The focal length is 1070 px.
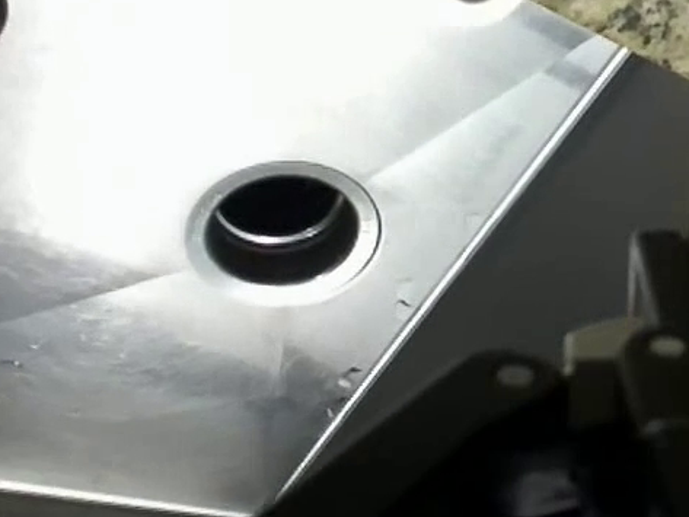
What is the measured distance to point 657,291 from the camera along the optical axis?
0.14 meters

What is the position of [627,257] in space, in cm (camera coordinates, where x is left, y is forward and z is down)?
(-15.1, 55.9, 0.0)

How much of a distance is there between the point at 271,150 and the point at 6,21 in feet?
0.52

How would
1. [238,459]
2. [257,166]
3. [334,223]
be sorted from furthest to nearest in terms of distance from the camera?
[238,459] > [334,223] > [257,166]

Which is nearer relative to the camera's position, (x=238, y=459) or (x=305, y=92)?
(x=305, y=92)

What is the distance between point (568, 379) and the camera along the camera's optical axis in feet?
0.41

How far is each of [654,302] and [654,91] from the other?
458mm

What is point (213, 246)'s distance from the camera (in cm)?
67.3

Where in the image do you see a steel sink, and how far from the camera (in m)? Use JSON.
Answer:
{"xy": [61, 158], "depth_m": 0.612}

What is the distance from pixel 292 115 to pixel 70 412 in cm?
27.3

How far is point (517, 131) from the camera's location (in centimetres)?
63.1

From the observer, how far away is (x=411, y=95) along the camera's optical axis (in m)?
0.61

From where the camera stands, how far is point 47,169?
616 millimetres

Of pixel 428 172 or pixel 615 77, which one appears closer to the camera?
pixel 615 77

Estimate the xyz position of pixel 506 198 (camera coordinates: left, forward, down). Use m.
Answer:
(-0.101, 0.665, -0.037)

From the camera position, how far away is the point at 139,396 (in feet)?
2.47

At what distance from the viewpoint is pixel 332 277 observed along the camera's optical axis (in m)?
0.70

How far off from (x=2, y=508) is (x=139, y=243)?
23.1 cm
